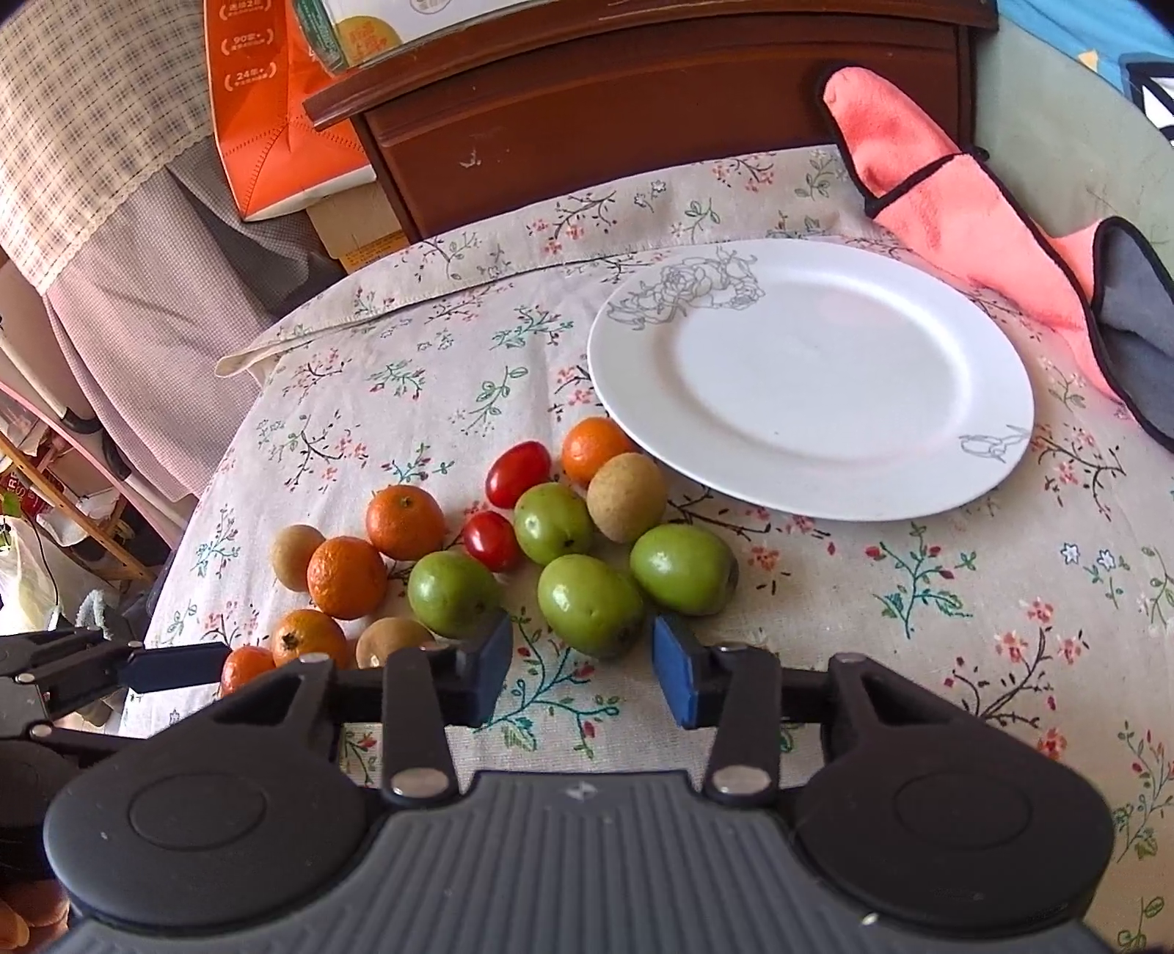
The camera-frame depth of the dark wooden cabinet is 11.6 inches.
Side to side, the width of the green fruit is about 1.4 inches.
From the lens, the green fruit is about 6.2 inches away.
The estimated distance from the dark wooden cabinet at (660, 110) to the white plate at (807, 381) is 8.9 inches.
